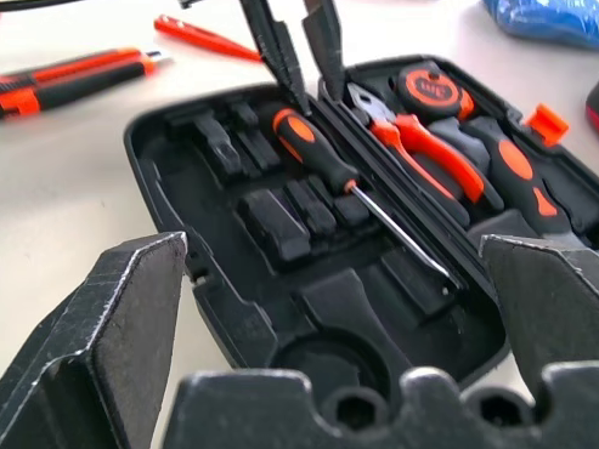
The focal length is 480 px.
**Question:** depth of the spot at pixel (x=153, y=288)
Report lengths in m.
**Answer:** The camera is 0.080 m from the spot at pixel (x=153, y=288).

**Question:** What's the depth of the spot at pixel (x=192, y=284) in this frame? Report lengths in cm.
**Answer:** The camera is 25.3 cm from the spot at pixel (x=192, y=284).

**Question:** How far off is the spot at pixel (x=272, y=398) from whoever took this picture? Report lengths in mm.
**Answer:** Roughly 50 mm.

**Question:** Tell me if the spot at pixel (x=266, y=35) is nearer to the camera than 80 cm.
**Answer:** yes

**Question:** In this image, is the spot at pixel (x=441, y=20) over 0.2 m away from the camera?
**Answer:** yes

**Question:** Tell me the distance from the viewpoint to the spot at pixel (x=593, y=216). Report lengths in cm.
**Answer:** The depth is 31.7 cm.

